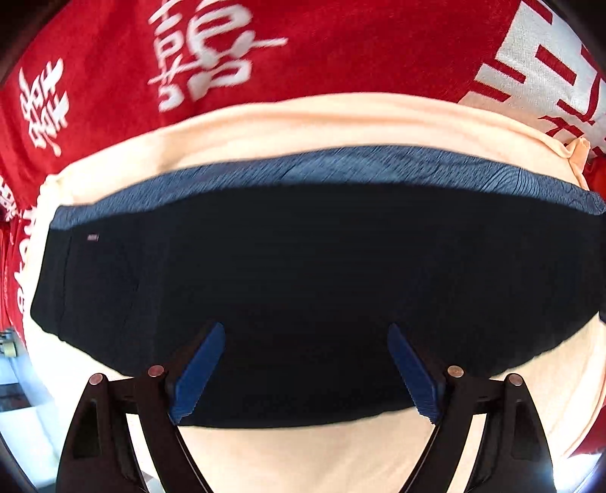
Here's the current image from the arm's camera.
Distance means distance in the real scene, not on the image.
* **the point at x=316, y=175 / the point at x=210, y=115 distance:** 15.9cm
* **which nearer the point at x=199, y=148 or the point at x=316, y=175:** The point at x=316, y=175
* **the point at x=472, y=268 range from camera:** 18.8cm
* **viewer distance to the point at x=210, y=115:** 23.3cm
